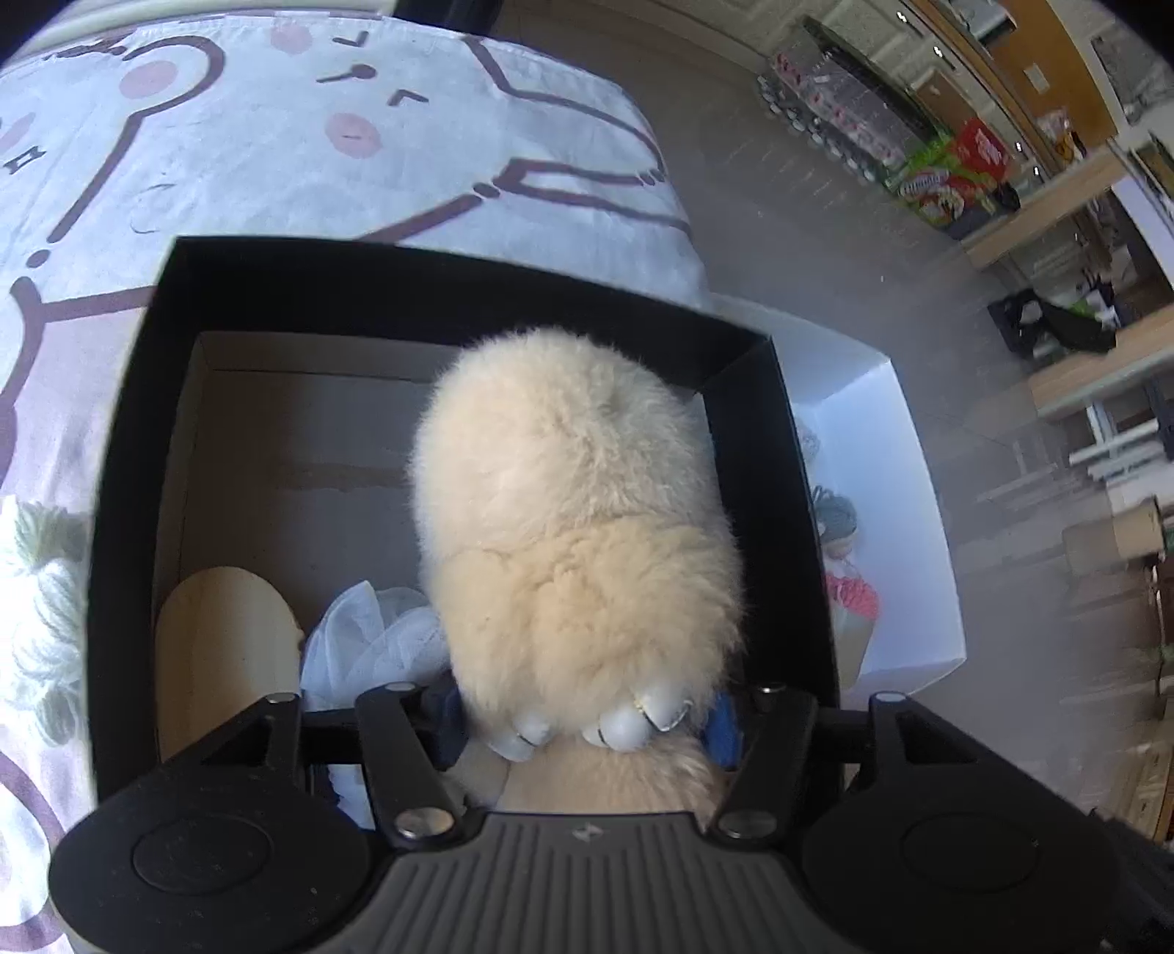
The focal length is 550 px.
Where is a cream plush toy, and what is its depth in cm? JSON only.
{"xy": [585, 574], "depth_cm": 9.8}
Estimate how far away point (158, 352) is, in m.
0.10
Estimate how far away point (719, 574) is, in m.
0.10
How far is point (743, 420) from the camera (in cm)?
19.6
